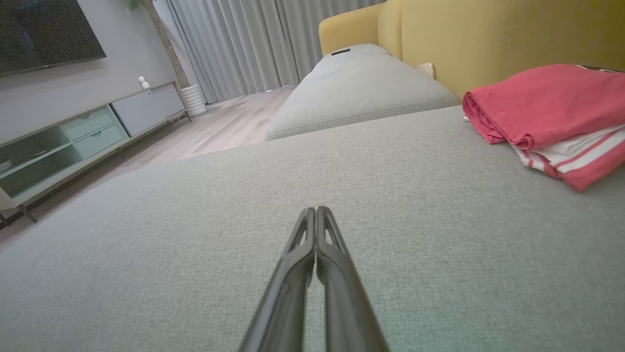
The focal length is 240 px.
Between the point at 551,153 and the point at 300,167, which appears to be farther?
the point at 300,167

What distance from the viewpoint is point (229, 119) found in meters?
2.616

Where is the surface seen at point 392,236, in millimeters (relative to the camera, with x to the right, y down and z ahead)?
(67, 35, 201)

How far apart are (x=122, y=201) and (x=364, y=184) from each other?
394 mm

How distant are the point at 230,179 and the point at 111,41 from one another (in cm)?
327.4

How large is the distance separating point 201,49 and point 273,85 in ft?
3.833

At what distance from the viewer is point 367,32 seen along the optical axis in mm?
2451

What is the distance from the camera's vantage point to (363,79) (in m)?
0.824

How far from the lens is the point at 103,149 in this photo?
1.941m

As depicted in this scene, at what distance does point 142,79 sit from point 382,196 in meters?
3.529

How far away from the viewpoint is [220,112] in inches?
121.84

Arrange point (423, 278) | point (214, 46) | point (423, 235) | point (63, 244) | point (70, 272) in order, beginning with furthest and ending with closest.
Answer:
point (214, 46) > point (63, 244) > point (70, 272) > point (423, 235) > point (423, 278)

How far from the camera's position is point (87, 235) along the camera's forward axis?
0.327 m

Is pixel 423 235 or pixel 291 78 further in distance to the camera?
pixel 291 78

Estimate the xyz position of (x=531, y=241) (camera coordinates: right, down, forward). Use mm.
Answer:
(159, 34, 170)

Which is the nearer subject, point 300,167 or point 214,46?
point 300,167

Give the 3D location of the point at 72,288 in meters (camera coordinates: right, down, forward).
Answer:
(-0.262, 0.101, 0.249)

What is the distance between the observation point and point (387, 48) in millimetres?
1781

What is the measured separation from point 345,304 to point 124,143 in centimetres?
270.5

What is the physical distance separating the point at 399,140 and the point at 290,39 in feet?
12.332

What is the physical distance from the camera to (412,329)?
0.149 metres

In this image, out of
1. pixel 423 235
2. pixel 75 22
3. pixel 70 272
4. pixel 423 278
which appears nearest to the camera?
pixel 423 278

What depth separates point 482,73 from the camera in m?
0.544
